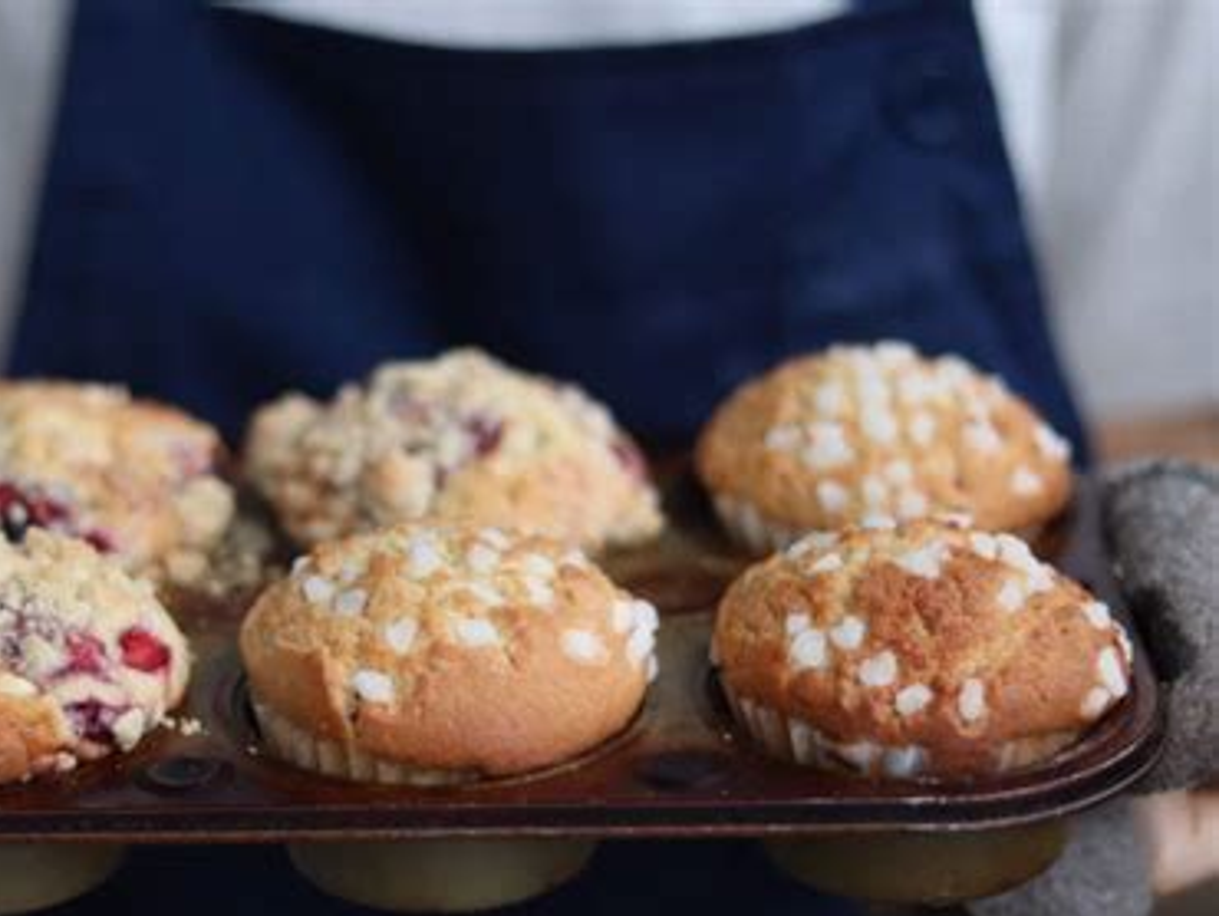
What's the range from the camera to the muffin tin at (568, 799), in cm? A rough figure will do. 72
How far is the muffin at (917, 654) from where the picture was taken, in cm? A rough figure will do. 74
The length of the muffin at (917, 654) is what, in cm? A rough figure will do. 8
Please tell me how long the paper muffin liner at (871, 752) is. Report lengths in cm. A rough figure will do. 7
Estimate, in the real 3D scene, the distance from the muffin tin at (568, 799) to the muffin at (917, 654). Report lengths in cm. A rough figure will do. 8
Tell me the distance from the camera to the paper muffin liner at (871, 752). Report lengths in cm. A rough figure will do. 73
